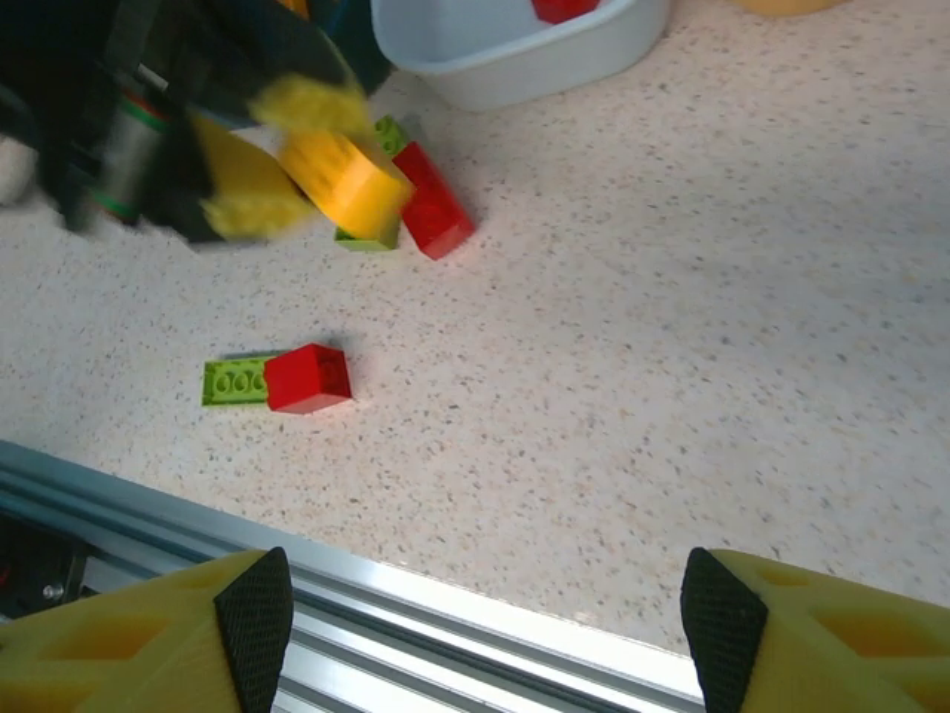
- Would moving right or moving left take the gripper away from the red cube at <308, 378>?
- Right.
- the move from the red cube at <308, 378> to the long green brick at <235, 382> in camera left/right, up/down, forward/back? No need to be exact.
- Left by 6 centimetres, then down by 0 centimetres, then forward by 5 centimetres.
